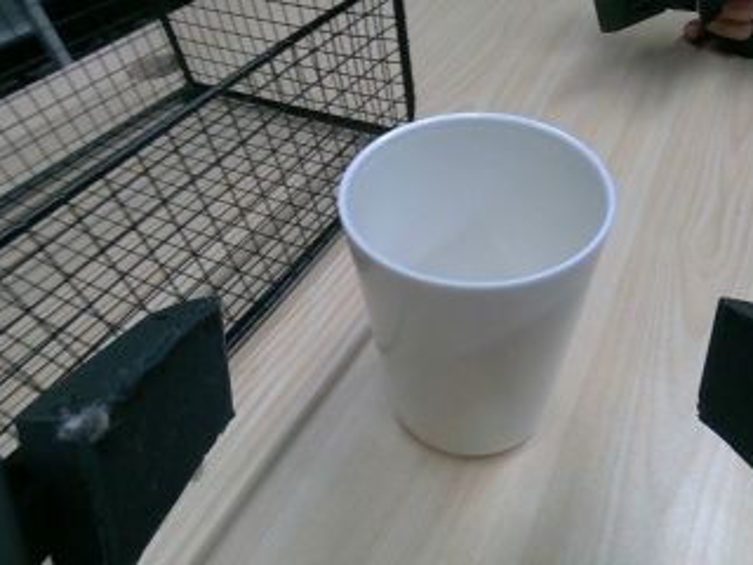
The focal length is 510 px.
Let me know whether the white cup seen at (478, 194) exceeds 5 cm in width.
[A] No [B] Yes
B
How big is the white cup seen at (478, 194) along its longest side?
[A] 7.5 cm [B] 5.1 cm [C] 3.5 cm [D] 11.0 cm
D
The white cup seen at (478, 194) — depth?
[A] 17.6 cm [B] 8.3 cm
A
